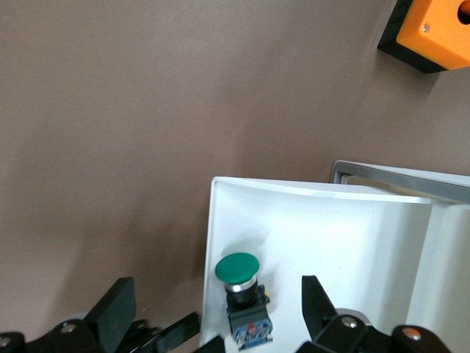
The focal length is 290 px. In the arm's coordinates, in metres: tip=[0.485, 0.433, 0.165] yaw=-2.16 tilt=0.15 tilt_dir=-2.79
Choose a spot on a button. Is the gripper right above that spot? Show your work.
Button: at (239, 276)
Going straight down, the gripper lands at: (211, 229)
Offset right in the image ≈ 0.019 m
Offset up in the image ≈ -0.033 m
Image right, in the arm's axes = (cos(yaw), sin(yaw)) = (cos(-2.16), sin(-2.16)) = (-0.556, -0.831)
Image up, in the arm's axes = (-sin(yaw), cos(yaw)) = (0.831, -0.556)
Move = offset right * image right + offset up * image up = 0.019 * (-0.556, -0.831) + (-0.033) * (0.831, -0.556) = (-0.038, 0.003) m
Target = tip + move = (0.485, 0.433) + (-0.038, 0.003) = (0.447, 0.436) m
Distance to move = sqrt((-0.038)^2 + 0.003^2) = 0.038 m
Lined up (within 0.02 m)? 0.038 >= 0.02, so no
